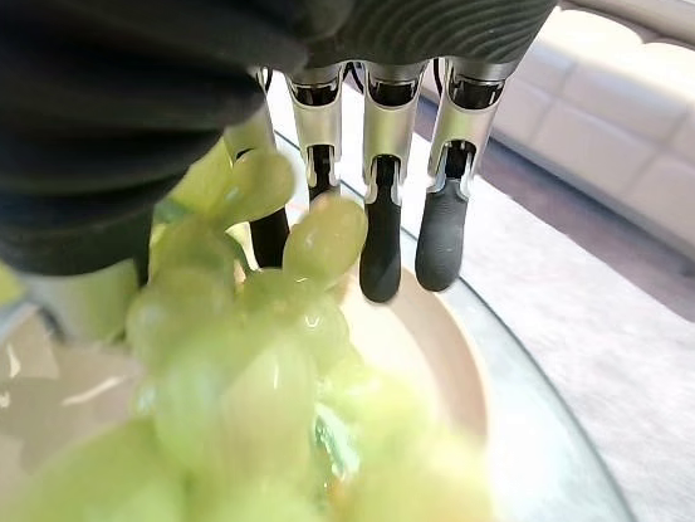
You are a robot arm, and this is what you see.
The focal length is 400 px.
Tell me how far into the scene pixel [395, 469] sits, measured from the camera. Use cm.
Roughly 10.7 centimetres from the viewpoint.
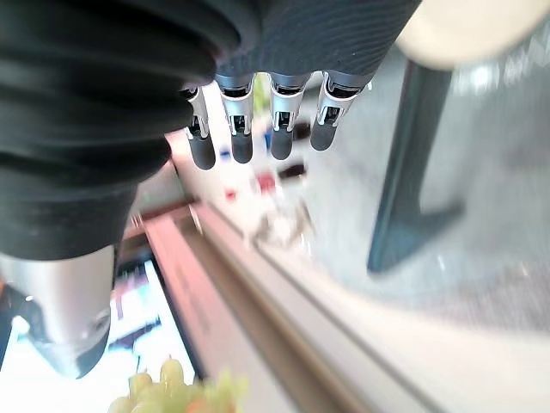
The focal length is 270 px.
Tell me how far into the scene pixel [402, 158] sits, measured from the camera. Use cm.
Roughly 46.9 centimetres from the viewpoint.
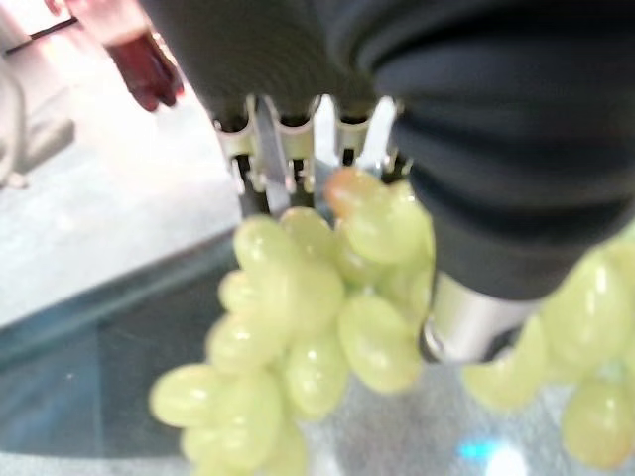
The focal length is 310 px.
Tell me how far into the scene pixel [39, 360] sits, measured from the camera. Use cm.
Roughly 19.8 centimetres from the viewpoint.
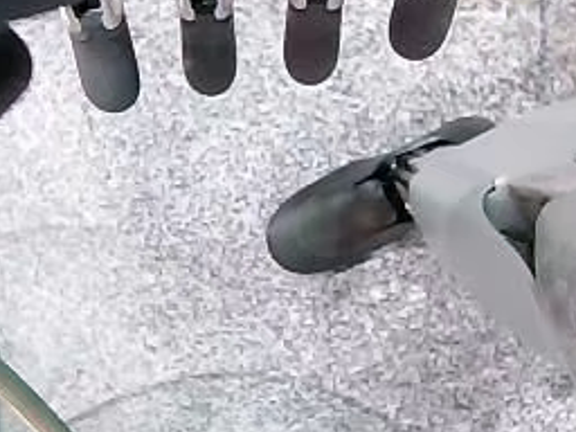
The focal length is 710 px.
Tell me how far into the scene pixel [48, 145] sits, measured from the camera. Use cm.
Roughly 59.7 centimetres from the viewpoint.
